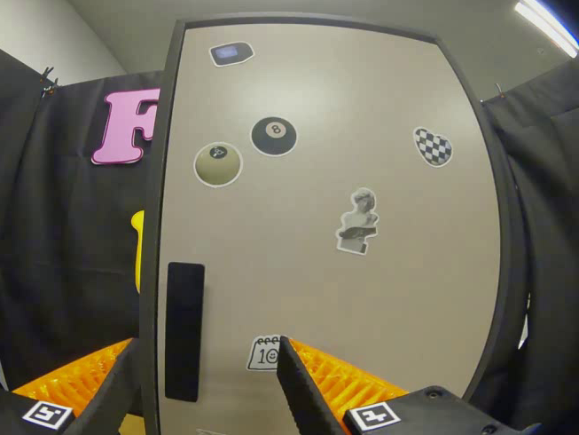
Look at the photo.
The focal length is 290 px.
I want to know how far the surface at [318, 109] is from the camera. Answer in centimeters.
27.2 cm.
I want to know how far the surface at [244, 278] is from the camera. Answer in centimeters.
24.2 cm.
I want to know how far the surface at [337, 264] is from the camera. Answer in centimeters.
24.7 cm.
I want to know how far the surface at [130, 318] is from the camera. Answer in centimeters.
67.6 cm.
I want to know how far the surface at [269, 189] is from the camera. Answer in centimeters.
25.7 cm.
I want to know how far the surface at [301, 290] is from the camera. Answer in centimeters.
24.2 cm.
